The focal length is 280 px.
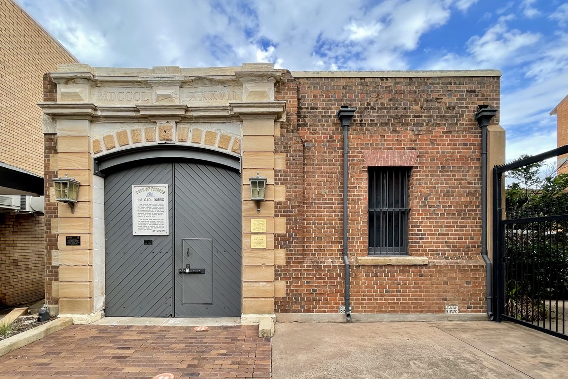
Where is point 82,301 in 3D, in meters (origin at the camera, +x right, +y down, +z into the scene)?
(-3.82, 2.12, 5.40)

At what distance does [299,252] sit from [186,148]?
3.08 metres

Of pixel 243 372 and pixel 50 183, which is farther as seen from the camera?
pixel 50 183

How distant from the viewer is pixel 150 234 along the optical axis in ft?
19.1

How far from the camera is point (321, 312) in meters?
5.55

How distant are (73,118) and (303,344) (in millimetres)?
5929

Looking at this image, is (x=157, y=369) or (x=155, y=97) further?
(x=155, y=97)

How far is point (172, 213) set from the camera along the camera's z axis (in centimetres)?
584

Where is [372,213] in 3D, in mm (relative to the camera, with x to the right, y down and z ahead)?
(1827, 495, 5891)

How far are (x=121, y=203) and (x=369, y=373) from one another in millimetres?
5444

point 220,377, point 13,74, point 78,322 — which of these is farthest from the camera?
point 13,74

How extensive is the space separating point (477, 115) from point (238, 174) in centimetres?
497

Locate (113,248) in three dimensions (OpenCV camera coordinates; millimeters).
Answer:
(-3511, 1203, 5855)

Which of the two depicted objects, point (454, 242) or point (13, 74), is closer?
point (454, 242)

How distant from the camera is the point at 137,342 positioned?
4629mm

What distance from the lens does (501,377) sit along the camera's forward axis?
363cm

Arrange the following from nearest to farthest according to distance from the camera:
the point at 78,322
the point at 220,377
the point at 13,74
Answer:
the point at 220,377 → the point at 78,322 → the point at 13,74

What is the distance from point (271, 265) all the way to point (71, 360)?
329 cm

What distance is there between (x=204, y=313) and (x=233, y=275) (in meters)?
0.94

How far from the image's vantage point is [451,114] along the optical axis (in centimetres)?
585

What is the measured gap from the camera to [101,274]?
226 inches

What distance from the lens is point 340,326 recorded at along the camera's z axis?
5285 mm

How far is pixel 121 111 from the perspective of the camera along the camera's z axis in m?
5.58
